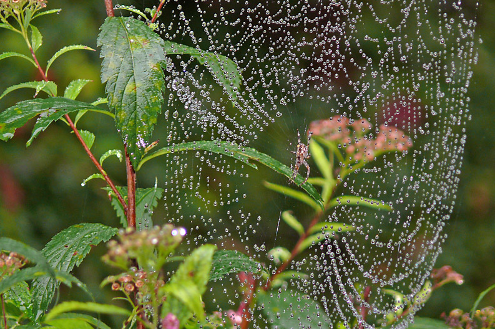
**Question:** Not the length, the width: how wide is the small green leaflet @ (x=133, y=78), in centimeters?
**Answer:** 2.3 centimeters

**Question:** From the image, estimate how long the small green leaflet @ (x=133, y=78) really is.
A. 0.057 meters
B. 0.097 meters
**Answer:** A

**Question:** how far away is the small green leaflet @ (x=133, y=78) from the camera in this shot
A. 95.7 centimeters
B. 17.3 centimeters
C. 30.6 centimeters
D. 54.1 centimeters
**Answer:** C

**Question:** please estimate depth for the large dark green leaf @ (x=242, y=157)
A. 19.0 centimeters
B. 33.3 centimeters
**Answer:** B

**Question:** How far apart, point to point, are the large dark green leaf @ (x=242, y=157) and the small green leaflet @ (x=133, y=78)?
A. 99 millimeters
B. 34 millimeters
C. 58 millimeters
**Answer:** C

